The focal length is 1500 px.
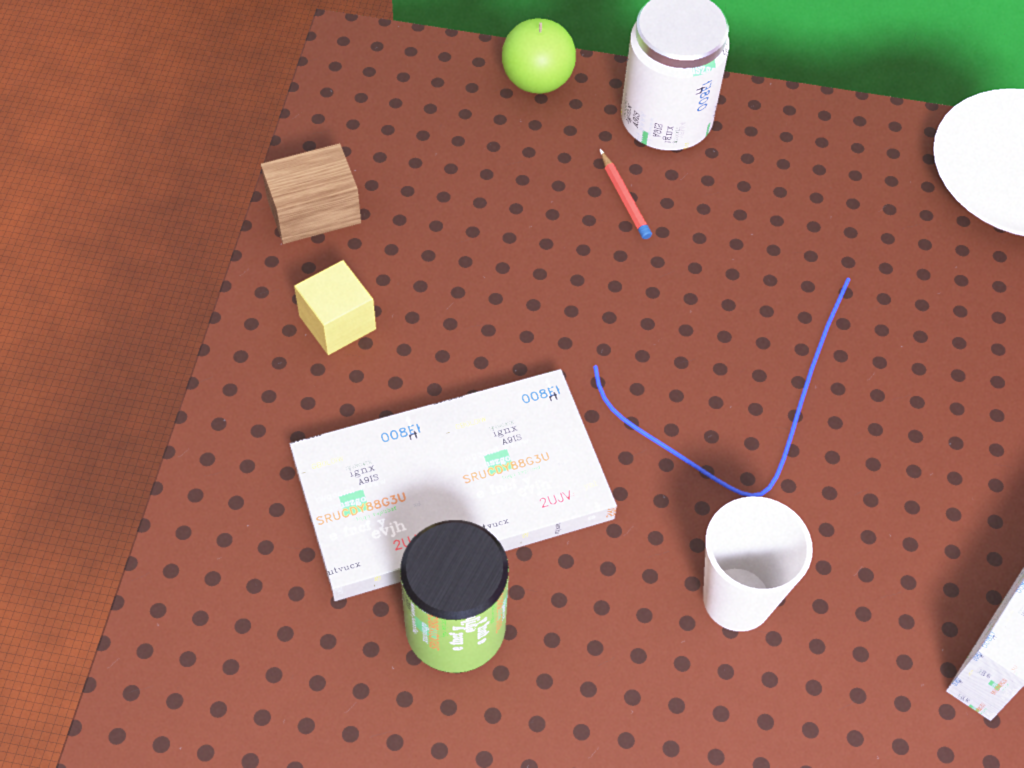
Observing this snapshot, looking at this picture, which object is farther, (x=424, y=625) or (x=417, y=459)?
(x=417, y=459)

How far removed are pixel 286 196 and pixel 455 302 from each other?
0.547 ft

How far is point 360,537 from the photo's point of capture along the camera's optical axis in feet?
3.687

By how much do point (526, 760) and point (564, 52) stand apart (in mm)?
629

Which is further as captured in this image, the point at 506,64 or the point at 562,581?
the point at 506,64

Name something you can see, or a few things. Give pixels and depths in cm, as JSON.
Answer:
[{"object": "block", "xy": [311, 193], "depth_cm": 126.0}, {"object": "can", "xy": [454, 595], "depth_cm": 101.0}]

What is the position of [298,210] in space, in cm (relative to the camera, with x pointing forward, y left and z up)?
(126.0, 17.9, 14.5)

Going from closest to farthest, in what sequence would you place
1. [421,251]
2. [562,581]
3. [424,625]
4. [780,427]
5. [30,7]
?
1. [424,625]
2. [562,581]
3. [780,427]
4. [421,251]
5. [30,7]

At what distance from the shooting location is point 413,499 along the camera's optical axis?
1141 millimetres

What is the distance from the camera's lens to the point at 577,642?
1.112m

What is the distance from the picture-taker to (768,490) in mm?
1178

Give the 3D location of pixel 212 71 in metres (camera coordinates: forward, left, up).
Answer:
(2.630, 0.524, 0.547)

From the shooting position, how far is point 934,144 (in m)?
1.327

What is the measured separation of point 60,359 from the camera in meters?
2.320

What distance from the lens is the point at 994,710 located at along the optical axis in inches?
42.28

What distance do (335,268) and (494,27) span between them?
0.738 m

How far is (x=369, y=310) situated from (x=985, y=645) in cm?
53.5

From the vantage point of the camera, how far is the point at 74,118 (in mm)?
2567
